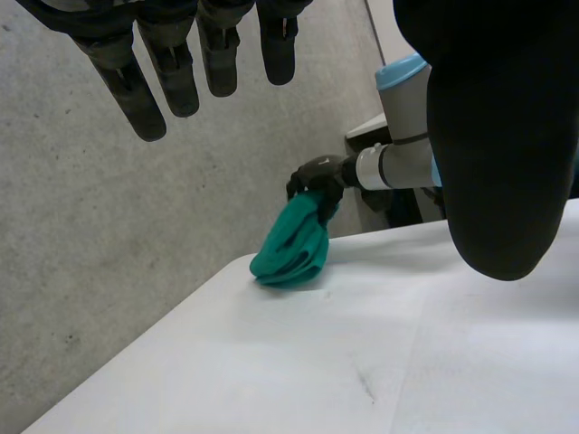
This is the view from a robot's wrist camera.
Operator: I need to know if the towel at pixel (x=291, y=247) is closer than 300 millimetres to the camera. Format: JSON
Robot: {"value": false}
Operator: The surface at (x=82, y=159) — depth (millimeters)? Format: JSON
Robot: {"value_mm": 669}
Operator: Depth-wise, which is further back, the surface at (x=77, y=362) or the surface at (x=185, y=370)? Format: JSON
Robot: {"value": "surface at (x=77, y=362)"}
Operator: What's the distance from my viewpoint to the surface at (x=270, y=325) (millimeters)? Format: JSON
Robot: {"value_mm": 534}
